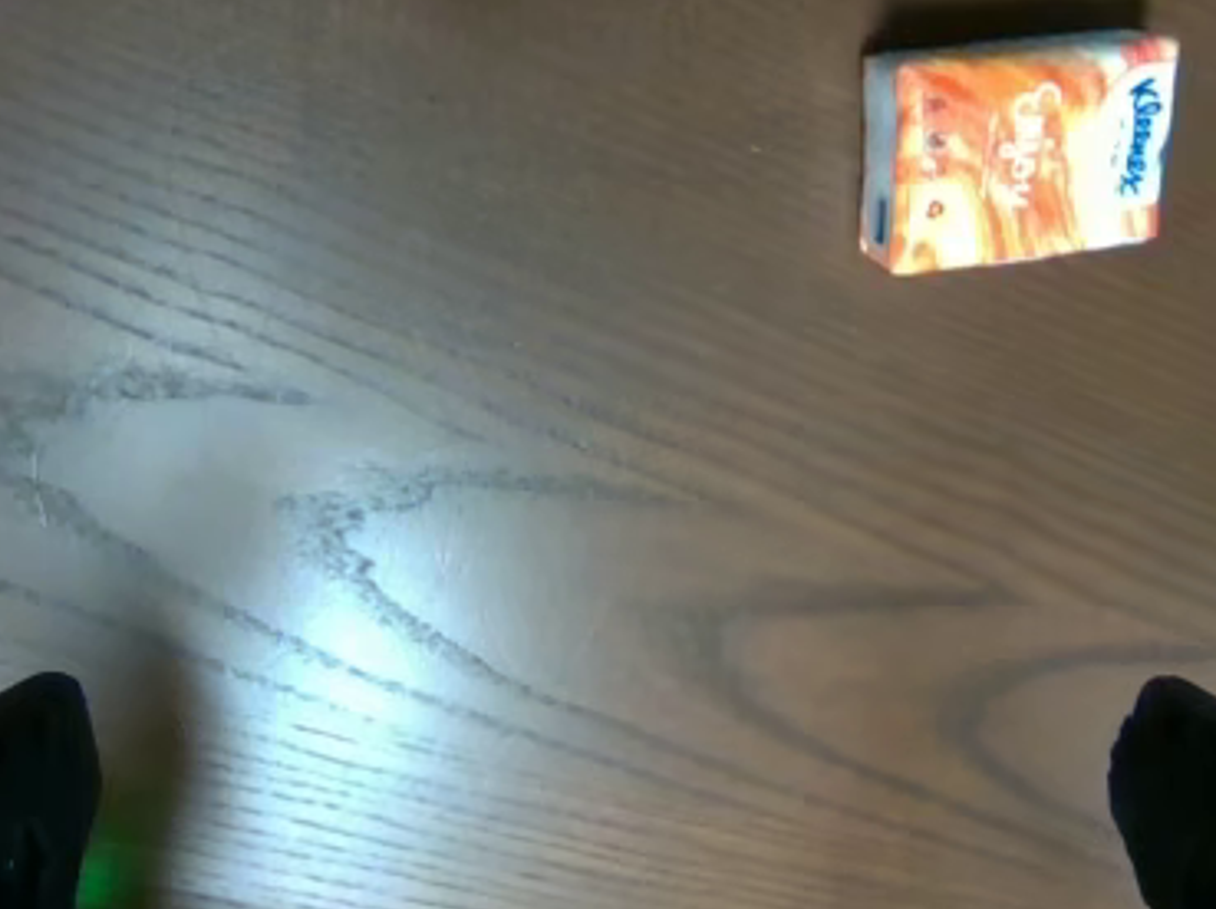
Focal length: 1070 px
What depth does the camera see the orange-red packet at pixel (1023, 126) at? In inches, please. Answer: About 10.2in
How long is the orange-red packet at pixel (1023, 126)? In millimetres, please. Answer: About 76mm
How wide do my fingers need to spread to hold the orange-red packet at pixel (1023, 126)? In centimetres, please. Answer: About 5.3cm
